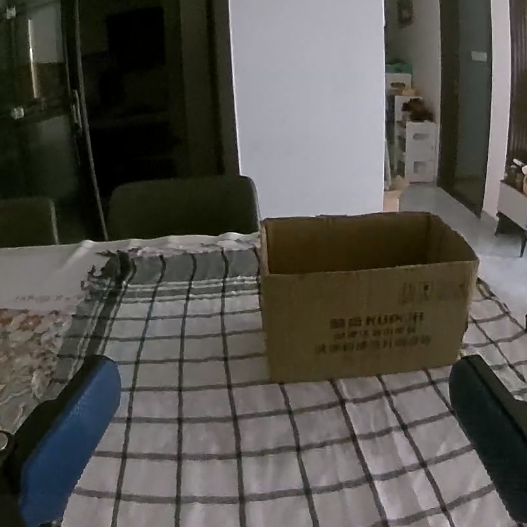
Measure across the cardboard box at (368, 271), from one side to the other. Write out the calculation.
Physical size ≈ 20.6 cm
Opposite edges: (365, 214), (374, 376)
Size in the image = √((374 - 365)² + (376 - 214)²) = 162 px
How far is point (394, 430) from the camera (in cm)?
37.3
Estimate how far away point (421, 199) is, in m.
3.241
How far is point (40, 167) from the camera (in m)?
1.650
